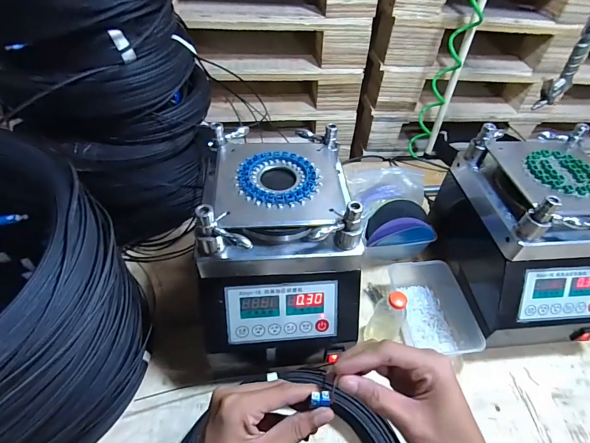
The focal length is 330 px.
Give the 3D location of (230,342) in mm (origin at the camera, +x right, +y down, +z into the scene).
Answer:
(-87, 167, 458)

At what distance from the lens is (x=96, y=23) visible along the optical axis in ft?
1.617

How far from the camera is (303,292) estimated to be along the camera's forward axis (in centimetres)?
45.3

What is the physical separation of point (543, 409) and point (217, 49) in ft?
3.305

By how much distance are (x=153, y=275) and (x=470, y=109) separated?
1007 millimetres

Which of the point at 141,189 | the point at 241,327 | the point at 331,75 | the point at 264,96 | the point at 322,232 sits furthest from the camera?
the point at 264,96

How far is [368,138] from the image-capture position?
39.98 inches

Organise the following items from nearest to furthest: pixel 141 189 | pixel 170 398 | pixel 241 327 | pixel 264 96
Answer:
pixel 241 327 → pixel 170 398 → pixel 141 189 → pixel 264 96

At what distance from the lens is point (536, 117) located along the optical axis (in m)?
1.014

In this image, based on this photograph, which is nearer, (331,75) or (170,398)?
(170,398)

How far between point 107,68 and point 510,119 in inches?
42.50

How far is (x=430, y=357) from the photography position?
268mm

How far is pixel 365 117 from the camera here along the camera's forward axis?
1000 mm

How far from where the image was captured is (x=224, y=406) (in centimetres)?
26.3

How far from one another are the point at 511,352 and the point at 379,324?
0.257m

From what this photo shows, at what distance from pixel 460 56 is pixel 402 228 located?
1.642 feet

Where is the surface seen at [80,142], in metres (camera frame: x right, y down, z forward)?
(-0.362, -0.134, 0.582)

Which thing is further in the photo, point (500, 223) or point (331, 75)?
point (331, 75)

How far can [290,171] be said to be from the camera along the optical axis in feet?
1.565

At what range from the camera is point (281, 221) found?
413 millimetres

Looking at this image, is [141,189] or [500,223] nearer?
[500,223]

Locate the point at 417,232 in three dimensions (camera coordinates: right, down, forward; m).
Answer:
(0.242, 0.022, 0.637)

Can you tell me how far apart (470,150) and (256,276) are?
430 millimetres
